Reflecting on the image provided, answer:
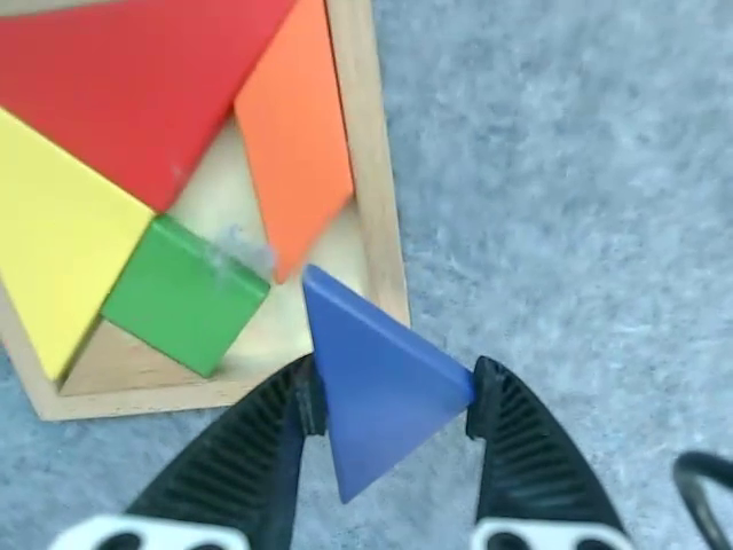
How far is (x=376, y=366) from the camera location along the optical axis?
0.362 feet

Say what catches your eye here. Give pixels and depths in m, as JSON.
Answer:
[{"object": "square wooden tray", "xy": [369, 172], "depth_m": 0.131}, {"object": "red triangle", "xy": [139, 80], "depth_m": 0.123}, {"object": "orange parallelogram", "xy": [296, 150], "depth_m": 0.128}, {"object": "yellow triangle", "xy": [57, 253], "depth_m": 0.141}, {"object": "green square", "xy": [184, 298], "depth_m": 0.144}, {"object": "dark blue triangle", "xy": [378, 384], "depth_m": 0.113}]

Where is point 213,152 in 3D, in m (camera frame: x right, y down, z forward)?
(-0.043, -0.032, 0.135)

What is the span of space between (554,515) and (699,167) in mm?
103

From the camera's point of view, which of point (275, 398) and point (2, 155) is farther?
point (2, 155)

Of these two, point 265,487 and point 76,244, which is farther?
point 76,244

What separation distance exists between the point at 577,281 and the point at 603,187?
0.090ft

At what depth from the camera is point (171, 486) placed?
8.2 cm

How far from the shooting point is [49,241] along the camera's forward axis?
0.14 meters

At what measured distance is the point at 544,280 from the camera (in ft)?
0.49

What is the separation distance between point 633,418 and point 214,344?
133 millimetres

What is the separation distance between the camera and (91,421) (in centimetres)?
17.3

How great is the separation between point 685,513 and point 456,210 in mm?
139

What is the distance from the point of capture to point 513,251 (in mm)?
146

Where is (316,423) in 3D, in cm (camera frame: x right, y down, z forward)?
(-1.3, 3.1, 10.9)

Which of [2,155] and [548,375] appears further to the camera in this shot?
[548,375]

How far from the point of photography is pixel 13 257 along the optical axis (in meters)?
0.14

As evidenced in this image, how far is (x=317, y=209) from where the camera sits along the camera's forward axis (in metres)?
0.13
